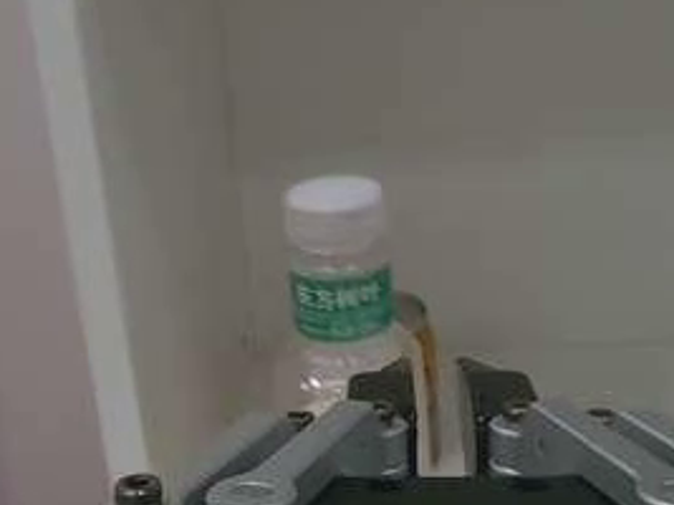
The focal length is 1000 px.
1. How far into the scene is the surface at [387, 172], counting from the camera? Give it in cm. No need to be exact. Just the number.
63
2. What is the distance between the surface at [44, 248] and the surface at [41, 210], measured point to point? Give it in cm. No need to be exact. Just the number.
3
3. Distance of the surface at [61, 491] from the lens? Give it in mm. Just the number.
764
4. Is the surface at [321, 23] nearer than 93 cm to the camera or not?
Yes
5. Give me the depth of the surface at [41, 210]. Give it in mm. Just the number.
671
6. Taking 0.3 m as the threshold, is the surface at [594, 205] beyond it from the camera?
Yes
